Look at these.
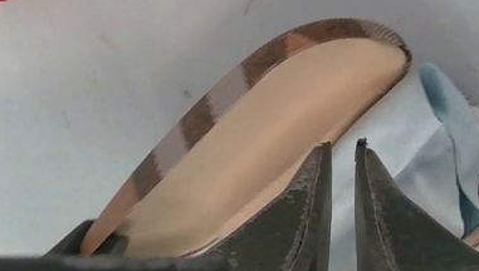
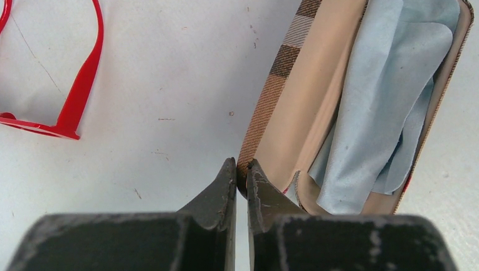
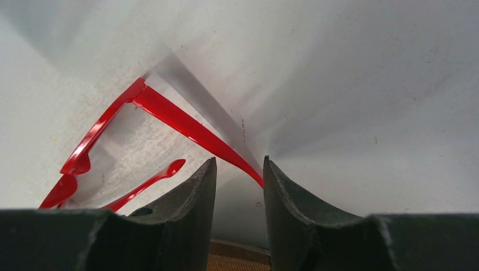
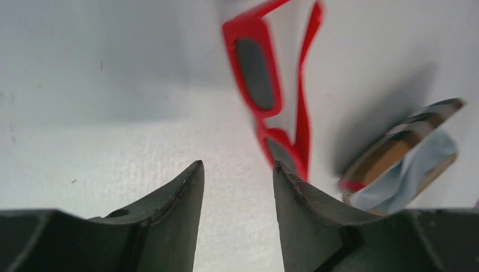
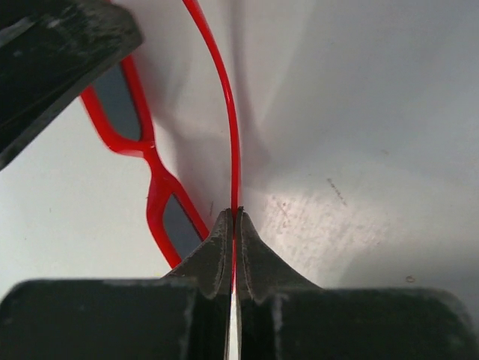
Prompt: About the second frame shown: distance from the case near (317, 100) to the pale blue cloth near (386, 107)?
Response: 4.5 cm

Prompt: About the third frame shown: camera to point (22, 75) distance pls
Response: 15.2 cm

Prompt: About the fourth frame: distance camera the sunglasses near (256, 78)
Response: 15.6 cm

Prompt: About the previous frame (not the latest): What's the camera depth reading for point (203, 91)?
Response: 17.0 cm

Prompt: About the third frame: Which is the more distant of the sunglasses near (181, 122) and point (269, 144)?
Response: Point (269, 144)

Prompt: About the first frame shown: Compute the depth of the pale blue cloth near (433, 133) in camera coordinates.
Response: 17.2 cm

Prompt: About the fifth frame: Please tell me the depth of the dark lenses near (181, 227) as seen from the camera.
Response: 16.5 cm

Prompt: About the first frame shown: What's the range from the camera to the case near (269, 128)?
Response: 20.0 cm

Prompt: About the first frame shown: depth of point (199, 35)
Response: 25.5 cm

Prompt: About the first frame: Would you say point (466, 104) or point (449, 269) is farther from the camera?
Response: Point (466, 104)

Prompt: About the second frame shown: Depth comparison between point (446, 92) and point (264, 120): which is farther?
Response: Point (446, 92)

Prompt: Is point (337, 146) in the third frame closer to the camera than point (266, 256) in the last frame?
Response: No

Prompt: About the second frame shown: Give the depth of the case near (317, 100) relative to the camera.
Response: 16.9 cm

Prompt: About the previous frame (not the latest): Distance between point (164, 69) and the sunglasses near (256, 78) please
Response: 5.9 cm

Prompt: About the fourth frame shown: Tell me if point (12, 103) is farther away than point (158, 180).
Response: No

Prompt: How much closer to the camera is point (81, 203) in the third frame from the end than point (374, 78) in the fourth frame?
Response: 5.2 cm

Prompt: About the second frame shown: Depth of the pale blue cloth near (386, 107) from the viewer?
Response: 16.9 cm

